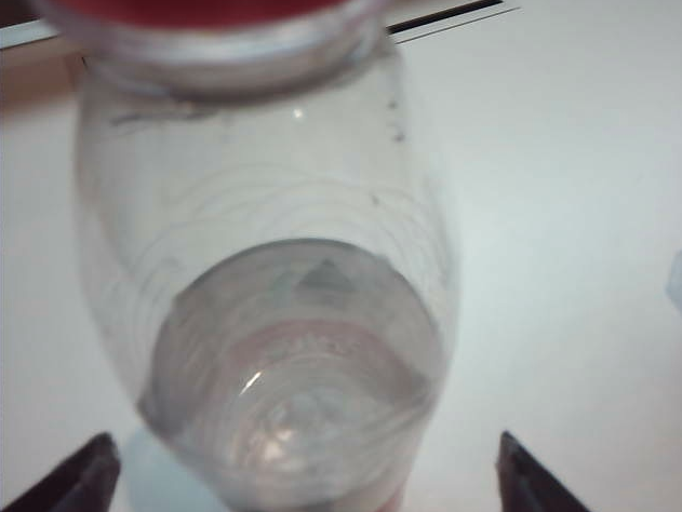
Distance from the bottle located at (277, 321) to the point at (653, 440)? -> 18.6cm
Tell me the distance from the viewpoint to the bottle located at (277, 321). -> 26.0cm
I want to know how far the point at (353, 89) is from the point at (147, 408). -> 27.8cm
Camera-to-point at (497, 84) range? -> 39.1cm
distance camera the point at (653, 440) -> 21.8cm
